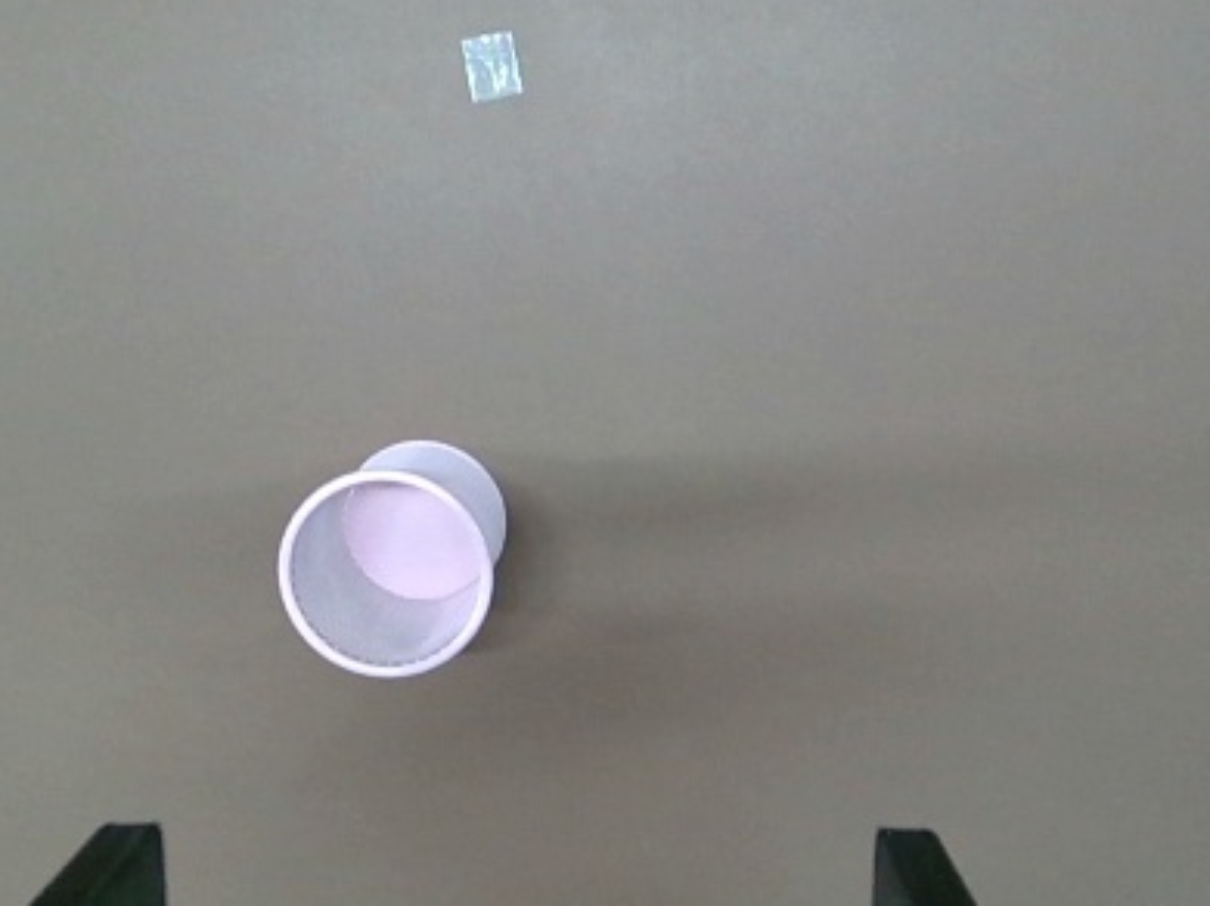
A grasp on the cup requires a jaw opening of about nine centimetres.
